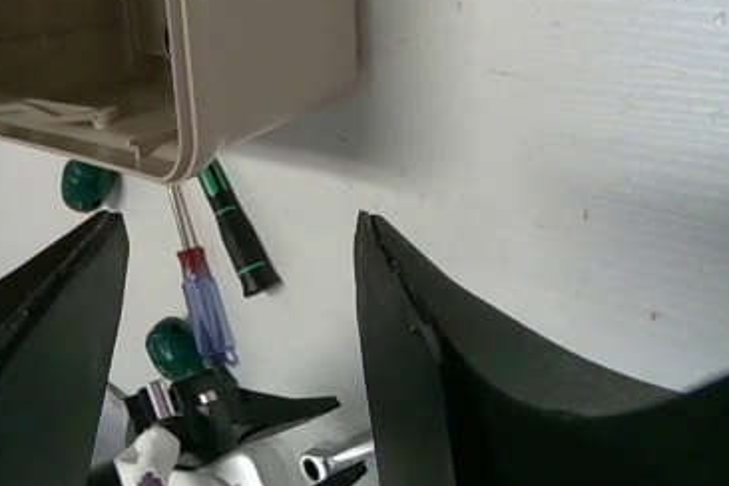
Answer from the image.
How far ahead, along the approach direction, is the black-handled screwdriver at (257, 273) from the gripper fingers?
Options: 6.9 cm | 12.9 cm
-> 12.9 cm
